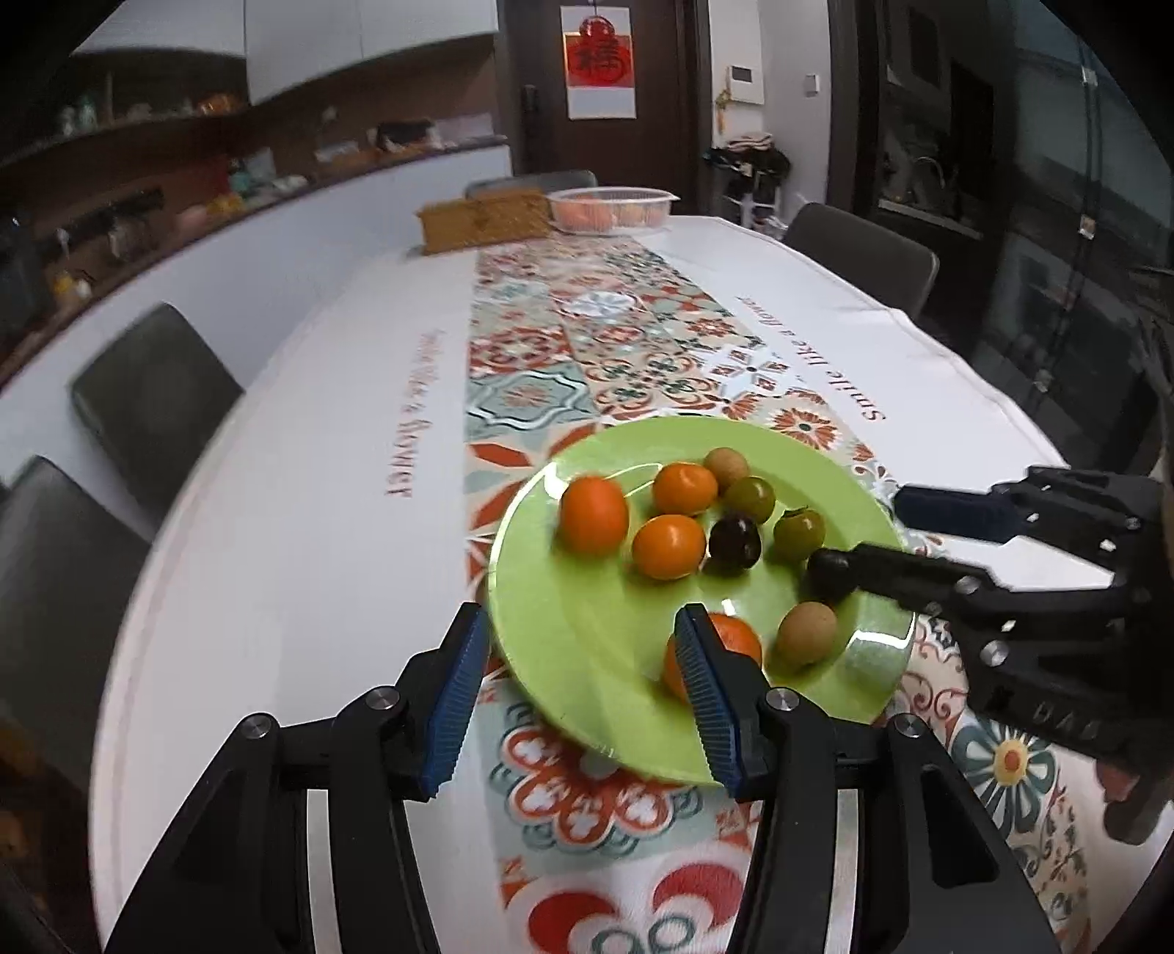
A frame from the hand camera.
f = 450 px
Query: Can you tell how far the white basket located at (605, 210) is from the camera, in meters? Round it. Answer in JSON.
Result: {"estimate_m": 0.74}
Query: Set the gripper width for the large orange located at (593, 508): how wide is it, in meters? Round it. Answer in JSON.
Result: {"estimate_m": 0.03}
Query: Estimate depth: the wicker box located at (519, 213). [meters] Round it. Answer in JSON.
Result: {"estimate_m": 0.74}
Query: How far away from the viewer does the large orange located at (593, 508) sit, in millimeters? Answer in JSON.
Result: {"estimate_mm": 215}
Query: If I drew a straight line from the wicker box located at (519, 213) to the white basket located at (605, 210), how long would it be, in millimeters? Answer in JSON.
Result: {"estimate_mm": 164}
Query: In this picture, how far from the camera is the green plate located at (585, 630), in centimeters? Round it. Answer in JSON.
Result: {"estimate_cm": 20}
